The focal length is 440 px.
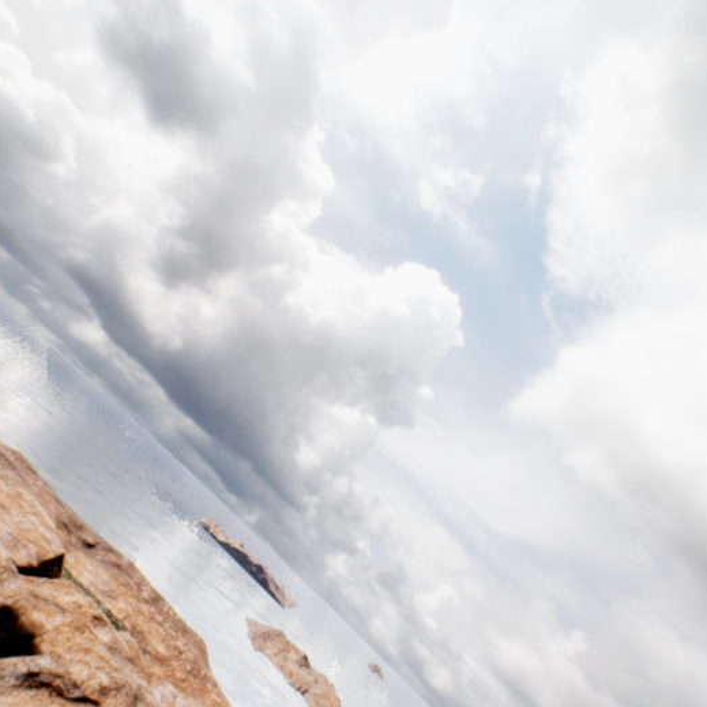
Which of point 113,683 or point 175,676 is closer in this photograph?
point 113,683

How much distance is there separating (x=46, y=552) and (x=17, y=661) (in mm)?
12322

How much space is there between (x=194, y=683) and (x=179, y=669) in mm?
2052

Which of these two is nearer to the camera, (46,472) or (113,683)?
(113,683)

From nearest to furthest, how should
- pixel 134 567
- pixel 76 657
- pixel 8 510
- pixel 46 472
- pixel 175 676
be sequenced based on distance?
pixel 76 657 < pixel 8 510 < pixel 175 676 < pixel 134 567 < pixel 46 472

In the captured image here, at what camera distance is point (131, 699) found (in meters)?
23.1

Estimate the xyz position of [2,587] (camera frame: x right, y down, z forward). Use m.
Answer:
(-16.56, 11.00, 21.73)

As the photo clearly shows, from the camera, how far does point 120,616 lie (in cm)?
3898

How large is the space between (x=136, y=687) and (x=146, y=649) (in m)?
17.3

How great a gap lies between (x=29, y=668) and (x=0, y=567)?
16.7ft

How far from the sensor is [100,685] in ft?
72.1

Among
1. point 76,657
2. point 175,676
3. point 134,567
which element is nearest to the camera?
point 76,657

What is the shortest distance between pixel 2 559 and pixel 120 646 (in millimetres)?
8462

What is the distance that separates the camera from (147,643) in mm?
39674

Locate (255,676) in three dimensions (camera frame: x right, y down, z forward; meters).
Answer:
(-17.08, 56.93, 80.39)

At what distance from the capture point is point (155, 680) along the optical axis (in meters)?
36.4

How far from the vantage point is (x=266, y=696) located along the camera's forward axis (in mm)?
76238

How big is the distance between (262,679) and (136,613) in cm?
5377

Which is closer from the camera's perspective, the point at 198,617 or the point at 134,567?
the point at 134,567

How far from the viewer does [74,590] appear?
2655 cm

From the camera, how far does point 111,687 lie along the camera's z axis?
22.4 metres

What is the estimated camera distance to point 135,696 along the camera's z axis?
23692 millimetres

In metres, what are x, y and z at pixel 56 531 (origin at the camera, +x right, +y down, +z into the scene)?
(-23.59, 14.09, 36.32)
